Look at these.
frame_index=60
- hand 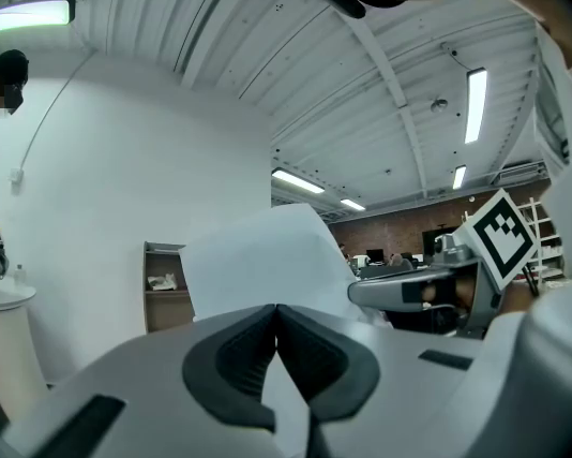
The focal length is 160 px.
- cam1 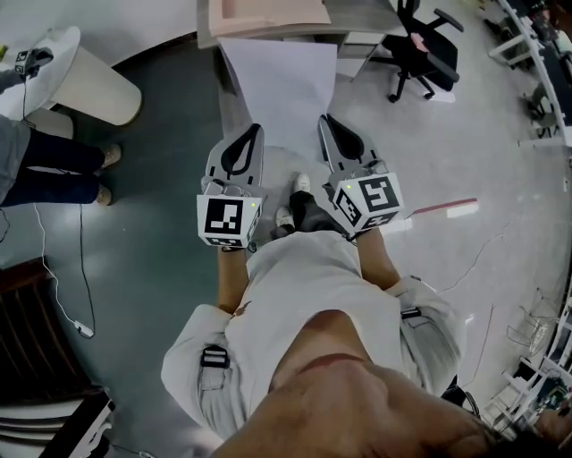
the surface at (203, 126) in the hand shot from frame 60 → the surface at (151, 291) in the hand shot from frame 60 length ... 130 cm
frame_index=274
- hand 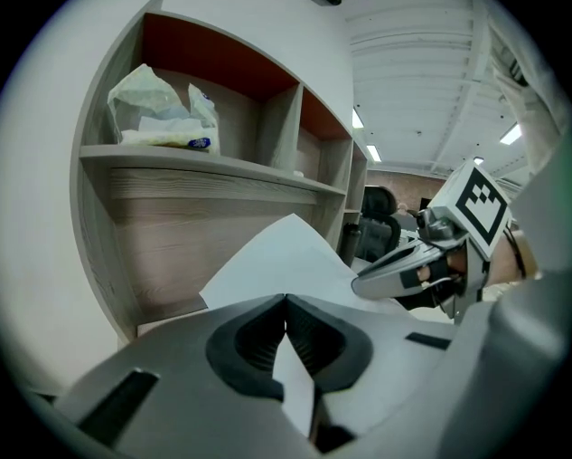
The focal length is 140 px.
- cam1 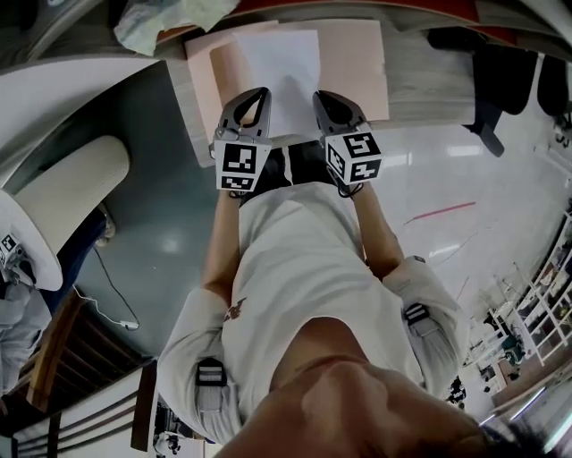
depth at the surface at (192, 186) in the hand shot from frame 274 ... 23 cm
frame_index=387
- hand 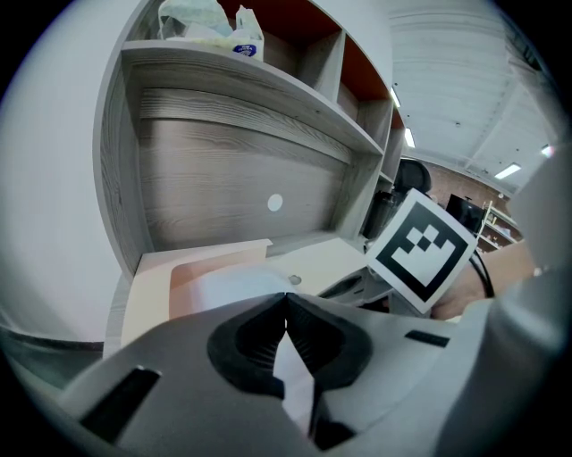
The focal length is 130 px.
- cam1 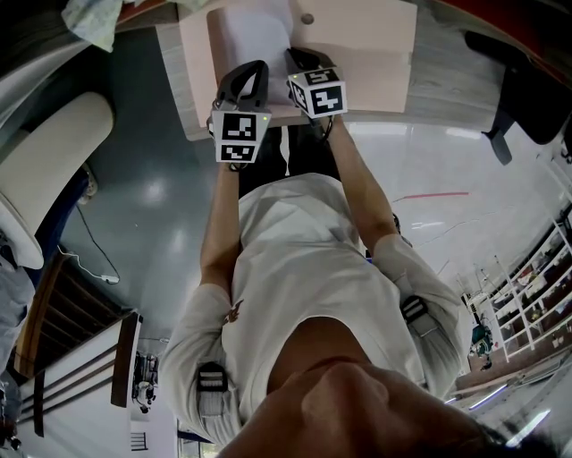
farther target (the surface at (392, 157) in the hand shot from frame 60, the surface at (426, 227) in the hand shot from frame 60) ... the surface at (426, 227) in the hand shot from frame 60
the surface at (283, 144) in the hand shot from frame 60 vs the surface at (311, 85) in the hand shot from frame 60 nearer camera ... the surface at (311, 85) in the hand shot from frame 60
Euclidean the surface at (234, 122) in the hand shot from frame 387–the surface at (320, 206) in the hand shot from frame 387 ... 38 cm
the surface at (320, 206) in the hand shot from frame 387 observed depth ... 49 cm
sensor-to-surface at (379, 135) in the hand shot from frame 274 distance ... 252 cm
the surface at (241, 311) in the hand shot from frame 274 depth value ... 7 cm
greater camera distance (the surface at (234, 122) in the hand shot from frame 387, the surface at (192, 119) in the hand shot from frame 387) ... the surface at (234, 122) in the hand shot from frame 387
